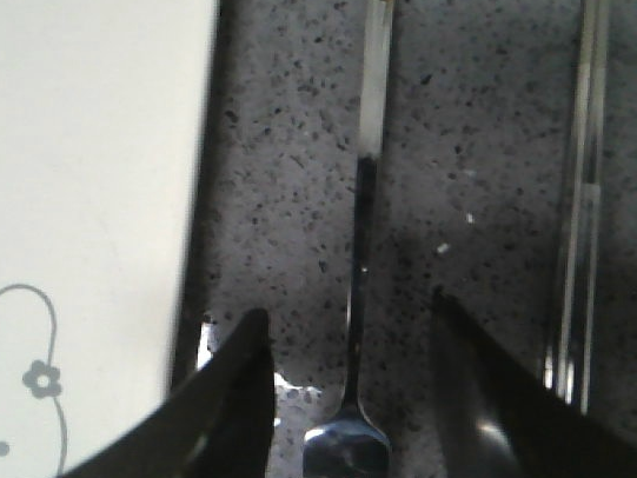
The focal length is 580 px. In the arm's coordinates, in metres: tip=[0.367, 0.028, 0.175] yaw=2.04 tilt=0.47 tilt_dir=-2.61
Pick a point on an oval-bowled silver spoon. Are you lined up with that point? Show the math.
Oval-bowled silver spoon: pixel (346, 449)
Spot straight below the gripper: (361, 315)
Offset right in the image ≈ -0.004 m
Offset up in the image ≈ -0.037 m
Image right, in the arm's axes = (cos(yaw), sin(yaw)) = (cos(2.04), sin(2.04)) = (-0.452, 0.892)
Image up, in the arm's axes = (-sin(yaw), cos(yaw)) = (-0.892, -0.452)
Move = offset right × image right + offset up × image up = -0.004 × (-0.452, 0.892) + (-0.037) × (-0.892, -0.452) = (0.035, 0.013) m
Target = tip + move = (0.367, 0.028) + (0.035, 0.013) = (0.402, 0.041) m
Distance to move = √(0.035² + 0.013²) = 0.037 m
Lined up (within 0.02 m)? 0.037 ≥ 0.02, so no
